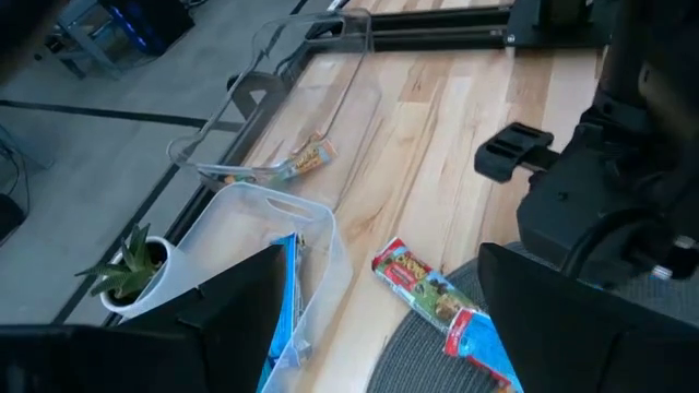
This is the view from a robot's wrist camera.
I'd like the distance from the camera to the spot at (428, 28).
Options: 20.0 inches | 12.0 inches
20.0 inches

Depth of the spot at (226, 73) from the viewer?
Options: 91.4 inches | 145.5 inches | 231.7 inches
91.4 inches

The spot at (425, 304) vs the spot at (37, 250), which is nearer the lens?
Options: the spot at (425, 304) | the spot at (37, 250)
the spot at (425, 304)

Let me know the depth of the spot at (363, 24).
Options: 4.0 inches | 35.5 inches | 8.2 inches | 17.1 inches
17.1 inches

